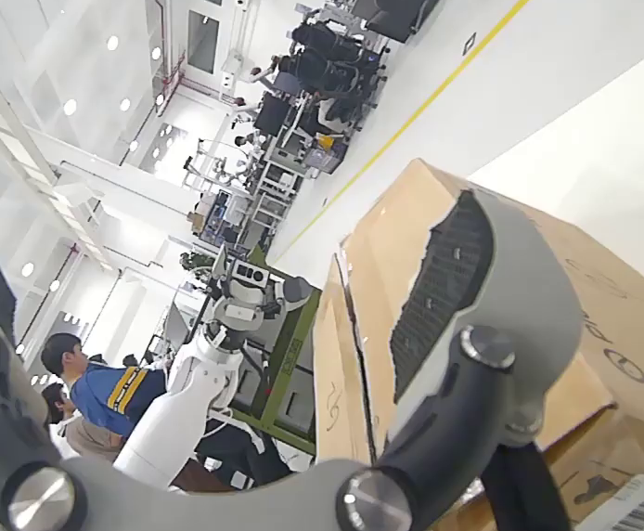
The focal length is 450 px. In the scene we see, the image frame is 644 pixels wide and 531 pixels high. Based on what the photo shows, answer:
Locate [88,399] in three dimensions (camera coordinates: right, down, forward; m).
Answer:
(-0.977, 0.573, 1.776)

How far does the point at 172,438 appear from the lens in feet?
2.023

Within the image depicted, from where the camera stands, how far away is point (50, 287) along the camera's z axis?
6127 millimetres

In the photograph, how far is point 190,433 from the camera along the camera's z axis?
2.077ft

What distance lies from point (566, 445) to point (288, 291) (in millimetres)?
505

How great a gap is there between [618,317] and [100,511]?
0.876 feet

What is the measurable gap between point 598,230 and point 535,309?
0.408 metres

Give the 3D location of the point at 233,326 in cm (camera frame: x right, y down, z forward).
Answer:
(-13.3, 8.8, 65.0)

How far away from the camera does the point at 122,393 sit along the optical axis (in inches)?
69.30

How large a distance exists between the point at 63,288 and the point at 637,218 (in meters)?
7.169

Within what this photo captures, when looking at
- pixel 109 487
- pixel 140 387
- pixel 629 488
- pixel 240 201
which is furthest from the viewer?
pixel 240 201

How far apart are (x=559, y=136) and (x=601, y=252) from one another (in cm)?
21.9

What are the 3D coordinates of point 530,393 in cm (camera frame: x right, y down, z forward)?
(3.5, 2.2, 8.7)

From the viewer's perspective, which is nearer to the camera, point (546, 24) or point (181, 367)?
point (181, 367)

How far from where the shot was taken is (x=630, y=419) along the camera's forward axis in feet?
0.555

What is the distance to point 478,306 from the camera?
8.7cm

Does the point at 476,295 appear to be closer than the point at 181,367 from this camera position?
Yes

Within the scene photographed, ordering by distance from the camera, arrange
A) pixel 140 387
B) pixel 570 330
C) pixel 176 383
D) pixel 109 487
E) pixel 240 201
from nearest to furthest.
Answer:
pixel 109 487 < pixel 570 330 < pixel 176 383 < pixel 140 387 < pixel 240 201

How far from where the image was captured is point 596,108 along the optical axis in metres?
0.493

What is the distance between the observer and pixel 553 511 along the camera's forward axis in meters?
0.086

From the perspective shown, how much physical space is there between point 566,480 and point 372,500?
0.483 feet

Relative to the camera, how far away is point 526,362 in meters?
0.086

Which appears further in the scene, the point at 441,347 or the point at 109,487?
the point at 441,347
